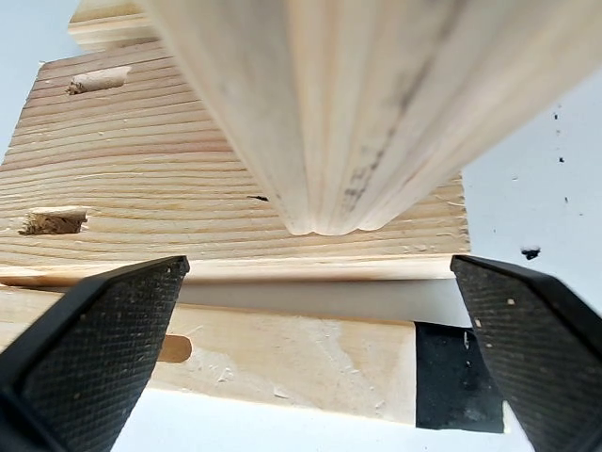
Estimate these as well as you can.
Between the spot at (309, 379) and the spot at (148, 155), what's the distance?
(a) 12.8 cm
(b) 43.5 cm
(c) 23.6 cm
-> a
I need to know which of the spot at (326, 261) and the spot at (148, 155) is farther from the camera.
(a) the spot at (326, 261)
(b) the spot at (148, 155)
-> b
How far back is the spot at (309, 379) relative to the spot at (144, 378), as seen by the camera?
(a) 3.1 cm
(b) 5.9 cm
(c) 22.1 cm
(d) 11.5 cm
-> a
Give me the range from the camera to the spot at (226, 255).
(a) 3.1 cm
(b) 11.9 cm
(c) 6.1 cm
(d) 1.6 cm
-> b
What's the depth to the spot at (403, 422)?
(a) 4.0 cm
(b) 6.3 cm
(c) 15.6 cm
(d) 9.9 cm
-> d
Based on this photo, what's the distance between the spot at (144, 378) and the spot at (403, 422)?
(a) 4.0 cm
(b) 8.4 cm
(c) 36.0 cm
(d) 17.3 cm
-> b
Tell me how far into the scene the spot at (32, 249) sits, measured from the camera.
(a) 9.1 cm
(b) 6.1 cm
(c) 20.0 cm
(d) 13.5 cm
-> d
Length of the straight line joining the spot at (326, 261) and the spot at (32, 249)?
(a) 8.9 cm
(b) 14.1 cm
-> b
